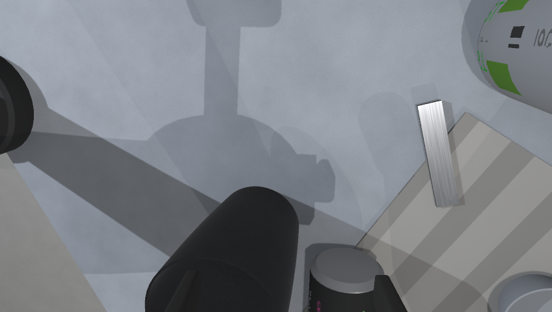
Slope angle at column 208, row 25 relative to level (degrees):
0
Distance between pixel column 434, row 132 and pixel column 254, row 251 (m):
0.146
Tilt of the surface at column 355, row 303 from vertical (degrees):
76
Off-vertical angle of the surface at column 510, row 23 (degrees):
0
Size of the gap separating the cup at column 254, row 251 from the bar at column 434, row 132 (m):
0.102
